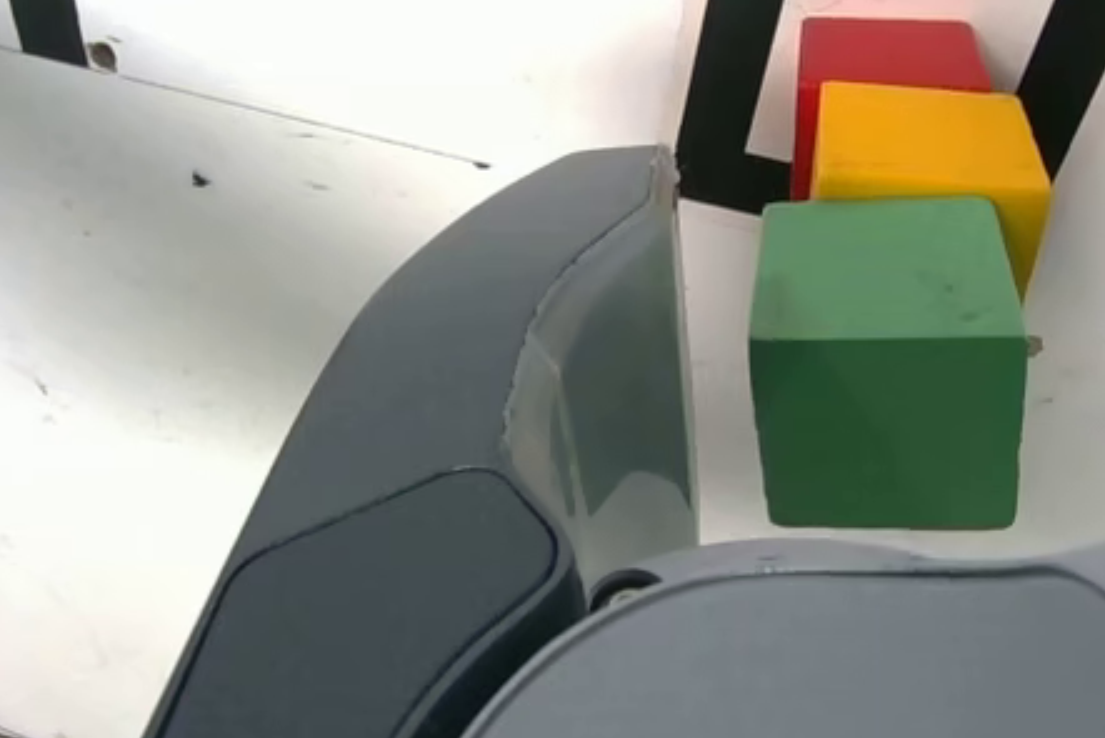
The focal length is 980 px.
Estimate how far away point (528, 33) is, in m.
0.250
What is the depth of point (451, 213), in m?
0.284
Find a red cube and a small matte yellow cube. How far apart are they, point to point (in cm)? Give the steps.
Red cube: pixel (838, 51), depth: about 22.0 cm
Small matte yellow cube: pixel (896, 143), depth: about 18.2 cm
Difference across the image: about 2.5 cm
Depth difference = 22.0 - 18.2 = 3.8 cm
Total distance = sqrt(difference across the image^2 + depth difference^2) = sqrt(2.5^2 + 3.8^2) = 4.5 cm
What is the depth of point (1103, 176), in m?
0.248
